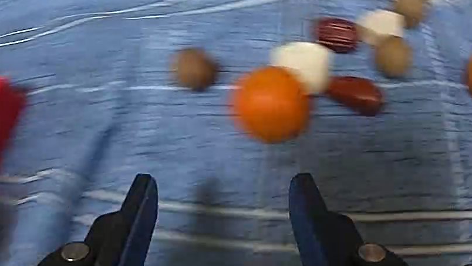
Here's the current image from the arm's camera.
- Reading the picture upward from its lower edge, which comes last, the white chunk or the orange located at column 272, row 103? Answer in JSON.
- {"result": "the white chunk"}
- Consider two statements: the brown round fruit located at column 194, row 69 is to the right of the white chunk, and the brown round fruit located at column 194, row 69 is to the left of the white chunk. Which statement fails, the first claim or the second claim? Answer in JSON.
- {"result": "the first claim"}
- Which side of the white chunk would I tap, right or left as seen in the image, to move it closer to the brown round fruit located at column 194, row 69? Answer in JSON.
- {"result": "right"}
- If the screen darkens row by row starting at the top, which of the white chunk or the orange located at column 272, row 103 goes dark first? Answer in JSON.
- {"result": "the white chunk"}
